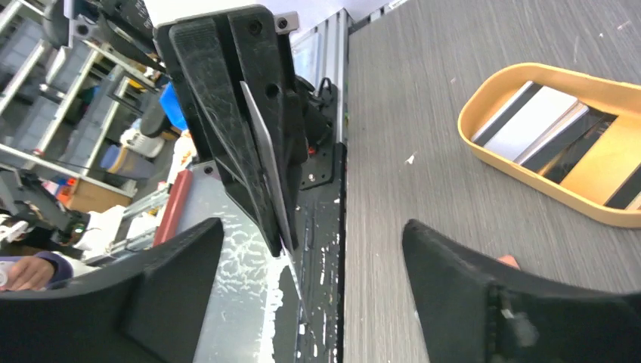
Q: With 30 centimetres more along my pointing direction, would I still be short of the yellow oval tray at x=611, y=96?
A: No
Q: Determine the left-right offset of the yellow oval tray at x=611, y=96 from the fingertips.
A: Right by 26.0 centimetres
